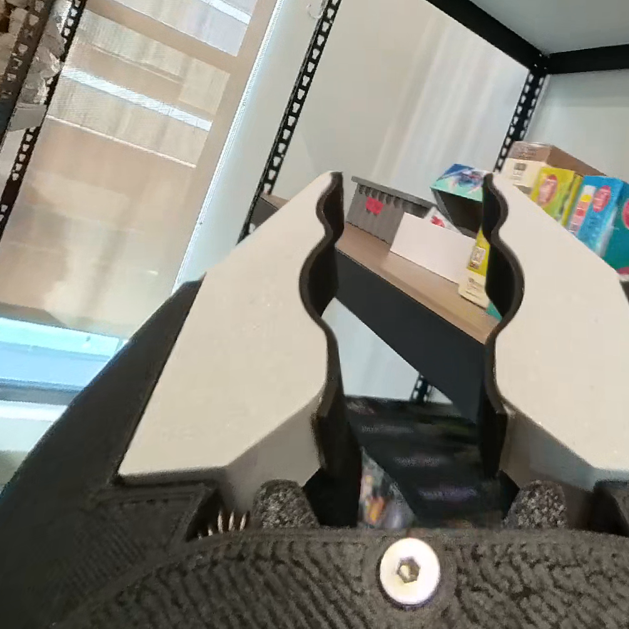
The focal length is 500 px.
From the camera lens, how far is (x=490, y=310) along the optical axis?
50.4 centimetres

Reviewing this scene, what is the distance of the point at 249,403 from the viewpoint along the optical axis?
0.257 feet

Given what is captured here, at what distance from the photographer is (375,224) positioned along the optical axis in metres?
0.990

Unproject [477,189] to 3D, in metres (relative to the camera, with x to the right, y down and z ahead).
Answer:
(0.254, -0.194, 0.727)

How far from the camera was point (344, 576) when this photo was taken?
0.183ft

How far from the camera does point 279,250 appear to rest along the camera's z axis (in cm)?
10.5

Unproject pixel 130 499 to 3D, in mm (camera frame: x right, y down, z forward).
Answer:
(-21, 21, 71)

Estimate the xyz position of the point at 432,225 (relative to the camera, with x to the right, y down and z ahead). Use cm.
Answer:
(18.0, -13.6, 72.3)

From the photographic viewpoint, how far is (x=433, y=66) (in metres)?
1.729

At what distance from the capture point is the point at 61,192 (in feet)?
5.621

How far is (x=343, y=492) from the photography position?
64.7 centimetres

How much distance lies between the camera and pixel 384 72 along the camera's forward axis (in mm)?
1850
